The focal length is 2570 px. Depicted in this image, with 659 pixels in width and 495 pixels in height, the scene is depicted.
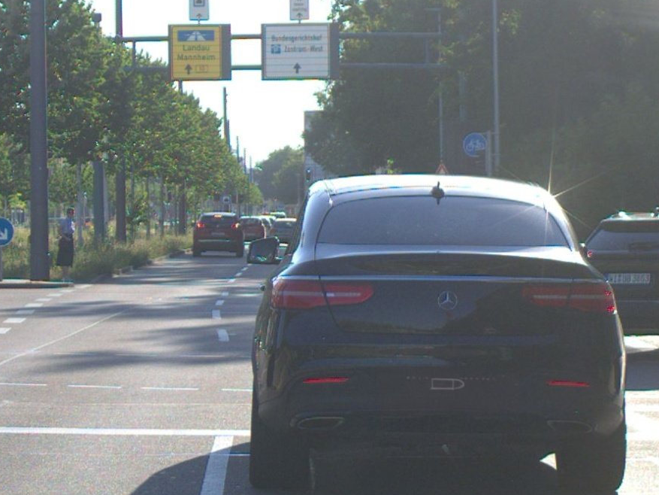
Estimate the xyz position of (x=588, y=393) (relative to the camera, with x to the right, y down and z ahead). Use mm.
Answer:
(1290, 724, 12904)

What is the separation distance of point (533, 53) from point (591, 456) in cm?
5579

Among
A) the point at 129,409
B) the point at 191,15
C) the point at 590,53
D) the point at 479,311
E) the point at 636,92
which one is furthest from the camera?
the point at 191,15

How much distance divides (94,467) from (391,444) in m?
2.74

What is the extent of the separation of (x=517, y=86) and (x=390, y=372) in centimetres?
5733

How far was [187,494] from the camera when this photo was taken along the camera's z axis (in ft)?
45.8

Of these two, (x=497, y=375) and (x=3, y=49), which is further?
(x=3, y=49)

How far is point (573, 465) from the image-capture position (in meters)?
13.7

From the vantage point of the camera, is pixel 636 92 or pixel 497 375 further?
pixel 636 92

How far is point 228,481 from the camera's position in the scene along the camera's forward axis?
14.6 meters

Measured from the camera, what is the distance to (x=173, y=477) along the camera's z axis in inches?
586

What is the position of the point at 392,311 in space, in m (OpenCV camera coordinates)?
(0.32, 0.32, 13.01)

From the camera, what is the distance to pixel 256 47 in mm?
77060

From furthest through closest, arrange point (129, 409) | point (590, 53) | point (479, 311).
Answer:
point (590, 53)
point (129, 409)
point (479, 311)

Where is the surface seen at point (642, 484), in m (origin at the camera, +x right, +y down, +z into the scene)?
(1.64, 1.23, 13.57)

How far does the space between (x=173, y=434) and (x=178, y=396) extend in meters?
4.20

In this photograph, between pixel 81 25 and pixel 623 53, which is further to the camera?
pixel 623 53

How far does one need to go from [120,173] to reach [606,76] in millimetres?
17292

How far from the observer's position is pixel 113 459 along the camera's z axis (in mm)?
15934

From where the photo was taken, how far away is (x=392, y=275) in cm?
1294

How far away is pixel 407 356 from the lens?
42.4 feet

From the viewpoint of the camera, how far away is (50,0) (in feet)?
203

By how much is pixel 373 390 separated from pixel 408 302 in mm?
558
